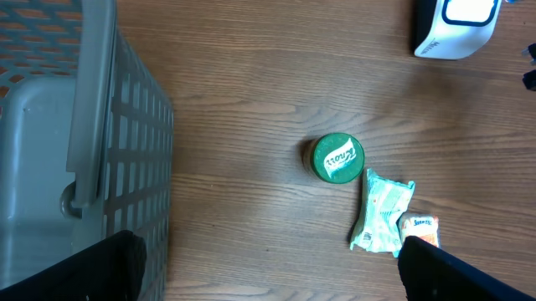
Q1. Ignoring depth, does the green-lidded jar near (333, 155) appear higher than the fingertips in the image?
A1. Yes.

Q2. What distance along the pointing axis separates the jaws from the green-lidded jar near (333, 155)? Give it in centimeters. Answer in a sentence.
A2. Ignoring sideways offset, the green-lidded jar near (333, 155) is ahead of the fingertips along the gripper's axis by 22.8 cm.

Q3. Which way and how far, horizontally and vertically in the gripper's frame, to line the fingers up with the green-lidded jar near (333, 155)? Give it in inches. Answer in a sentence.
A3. The sideways and vertical offset from the gripper's axis to the green-lidded jar near (333, 155) is 3.2 in right and 3.2 in down.

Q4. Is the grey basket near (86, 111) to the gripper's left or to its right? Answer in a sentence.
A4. The grey basket near (86, 111) lies to the gripper's left.

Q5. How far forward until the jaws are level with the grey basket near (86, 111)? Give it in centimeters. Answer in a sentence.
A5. Only counting the approach direction, the grey basket near (86, 111) is forward of the fingertip plane by 7.2 cm.

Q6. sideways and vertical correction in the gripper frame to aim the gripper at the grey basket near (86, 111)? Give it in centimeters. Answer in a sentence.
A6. In the tool frame, pointing the fingers straight at the grey basket near (86, 111) calls for a shift of 9.9 cm left and 2.6 cm up.

